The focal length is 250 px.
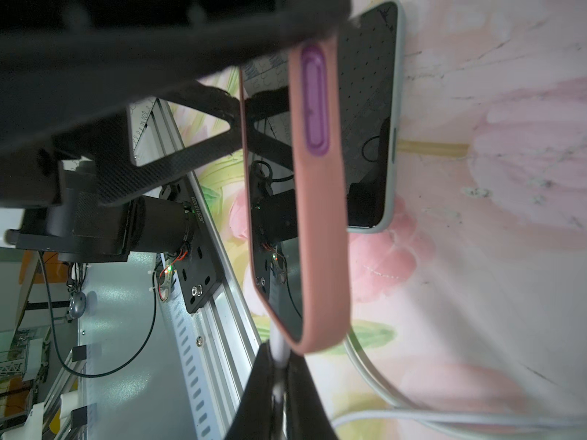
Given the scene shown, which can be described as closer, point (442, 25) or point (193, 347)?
point (442, 25)

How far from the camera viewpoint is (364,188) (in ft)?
0.554

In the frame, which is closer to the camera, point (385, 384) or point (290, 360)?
point (290, 360)

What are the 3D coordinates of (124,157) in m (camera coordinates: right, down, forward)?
(-0.076, -0.026, 0.105)

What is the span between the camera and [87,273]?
61.3 centimetres

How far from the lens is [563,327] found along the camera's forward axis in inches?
4.48

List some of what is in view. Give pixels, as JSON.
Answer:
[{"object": "cable", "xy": [279, 342]}]

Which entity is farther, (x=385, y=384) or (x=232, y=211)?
(x=232, y=211)

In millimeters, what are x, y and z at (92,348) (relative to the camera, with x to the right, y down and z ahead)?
(-431, 256, 502)

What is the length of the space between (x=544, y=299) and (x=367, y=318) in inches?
3.25

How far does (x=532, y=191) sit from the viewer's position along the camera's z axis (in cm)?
12.5

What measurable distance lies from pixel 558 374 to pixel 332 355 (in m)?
0.109

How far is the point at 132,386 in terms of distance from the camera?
361 mm

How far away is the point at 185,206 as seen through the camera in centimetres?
31.3

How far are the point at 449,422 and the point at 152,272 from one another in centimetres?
38.2

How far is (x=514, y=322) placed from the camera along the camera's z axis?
0.123 m

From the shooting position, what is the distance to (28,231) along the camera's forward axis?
0.610 feet

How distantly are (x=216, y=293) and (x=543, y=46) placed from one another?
297 mm
